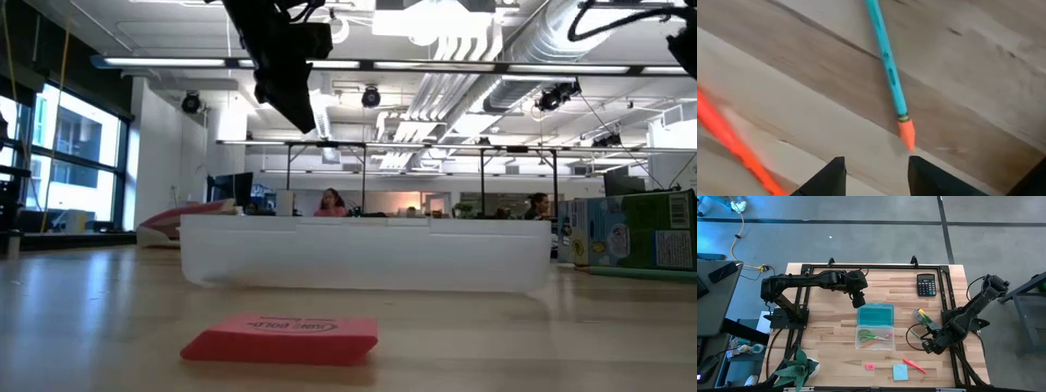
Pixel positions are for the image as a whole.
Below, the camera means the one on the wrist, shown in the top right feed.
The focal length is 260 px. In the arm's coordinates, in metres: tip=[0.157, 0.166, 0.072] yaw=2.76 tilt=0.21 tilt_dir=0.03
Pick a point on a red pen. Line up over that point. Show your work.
Red pen: pixel (728, 142)
Where the gripper would land: (893, 100)
Gap right in the image ≈ -0.134 m
Gap up in the image ≈ -0.044 m
Image right, in the arm's axes = (cos(yaw), sin(yaw)) = (cos(2.76), sin(2.76)) = (-0.928, 0.372)
Image up, in the arm's axes = (-sin(yaw), cos(yaw)) = (-0.372, -0.928)
Move = gap right · image right + gap up · image up = -0.134 · (-0.928, 0.372) + (-0.044) · (-0.372, -0.928) = (0.141, -0.009) m
Goal = tip + move = (0.157, 0.166) + (0.141, -0.009) = (0.298, 0.157) m
Length of the move = √(0.141² + (-0.009)²) = 0.141 m
Lined up before the move (within 0.02 m)? 0.141 ≥ 0.02, so no
